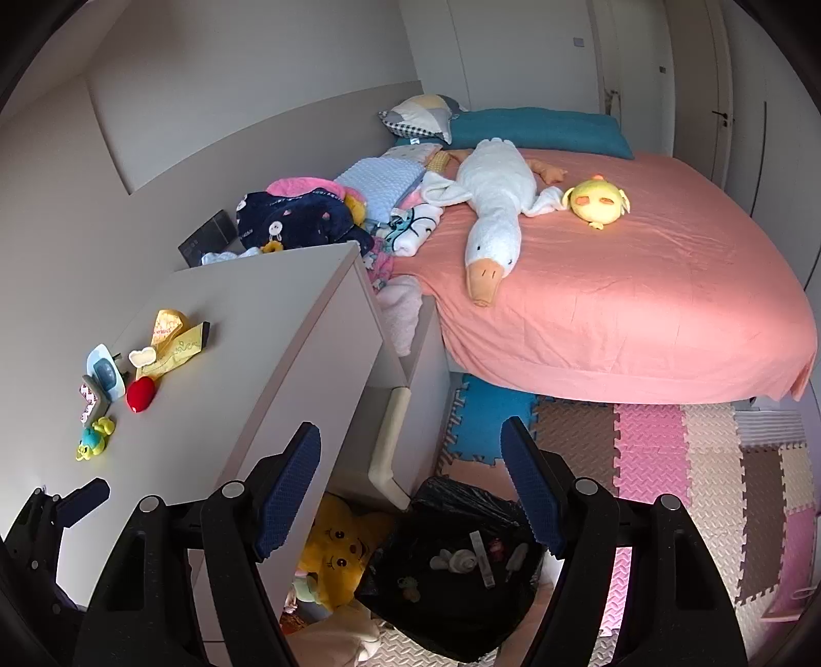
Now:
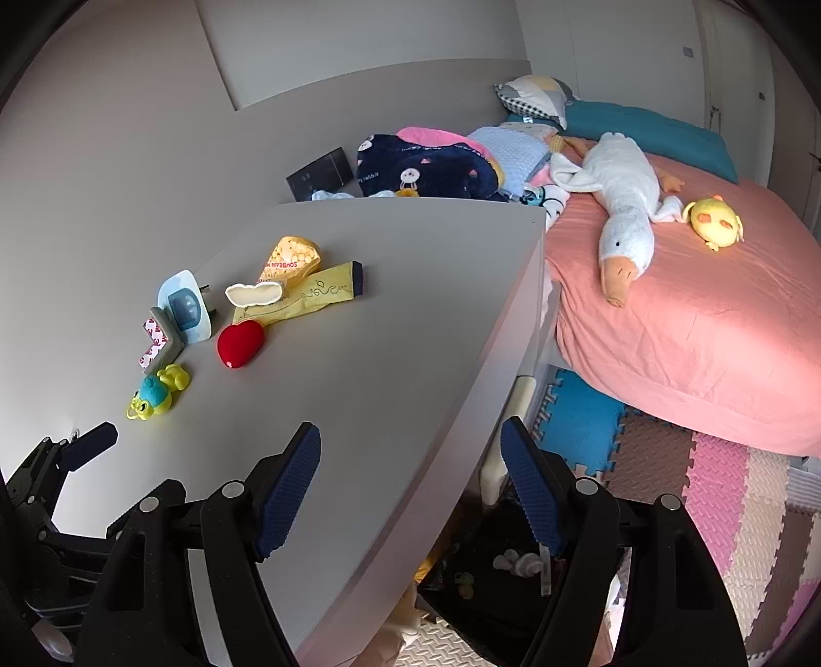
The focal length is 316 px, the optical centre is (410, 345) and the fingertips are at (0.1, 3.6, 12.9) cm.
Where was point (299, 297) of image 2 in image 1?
[171, 355]
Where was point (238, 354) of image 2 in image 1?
[139, 402]
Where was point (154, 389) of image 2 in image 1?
[91, 436]
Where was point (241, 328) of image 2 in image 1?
[139, 383]
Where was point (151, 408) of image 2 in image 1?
[91, 450]
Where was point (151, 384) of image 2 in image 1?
[89, 432]
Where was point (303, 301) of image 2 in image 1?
[173, 358]
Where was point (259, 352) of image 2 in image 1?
[153, 399]
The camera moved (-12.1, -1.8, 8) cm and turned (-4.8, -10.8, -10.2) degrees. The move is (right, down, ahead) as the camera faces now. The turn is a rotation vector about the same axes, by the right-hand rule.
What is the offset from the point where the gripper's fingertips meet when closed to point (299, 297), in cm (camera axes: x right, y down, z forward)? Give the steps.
Match in image 1: (171, 355)
Lens distortion: too large to triangulate
Depth by eye: about 25.3 cm
Right of the camera: about -9.3 cm
Down from the camera: about -4.0 cm
From the fingertips = (right, down, depth) - fingertips = (-9.3, -4.0, 25.3) - (0.1, 3.6, 12.9) = (-9.4, -7.6, 12.4) cm
Between the fingers? no
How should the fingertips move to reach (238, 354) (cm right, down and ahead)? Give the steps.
Match in image 1: (139, 402)
Lens distortion: too large to triangulate
Depth by eye: about 23.7 cm
Right of the camera: about -14.5 cm
Down from the camera: about 0.8 cm
From the fingertips = (right, down, depth) - fingertips = (-14.5, 0.8, 23.7) - (0.1, 3.6, 12.9) = (-14.6, -2.8, 10.8) cm
Between the fingers? no
